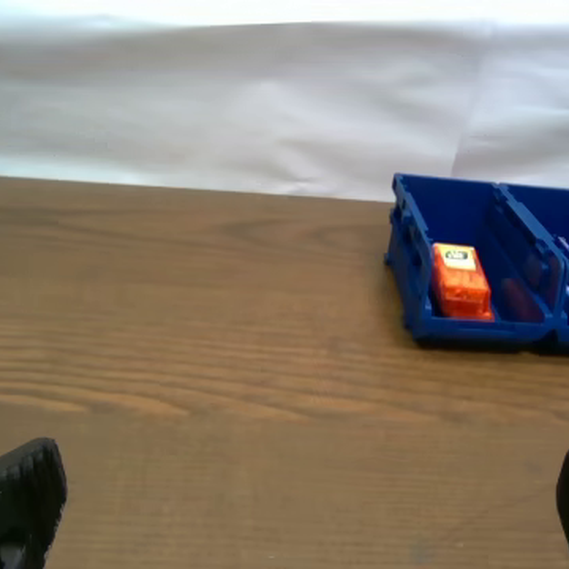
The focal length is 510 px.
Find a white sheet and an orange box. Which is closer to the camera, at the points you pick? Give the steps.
White sheet: at (256, 95), depth: about 56.1 cm
Orange box: at (460, 285), depth: about 39.2 cm
Compare the depths: 39.2 < 56.1
Closer to the camera: orange box
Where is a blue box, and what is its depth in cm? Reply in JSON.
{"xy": [440, 203], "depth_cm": 48.5}
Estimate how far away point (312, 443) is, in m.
0.309
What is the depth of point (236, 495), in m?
0.274
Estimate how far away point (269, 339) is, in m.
0.390
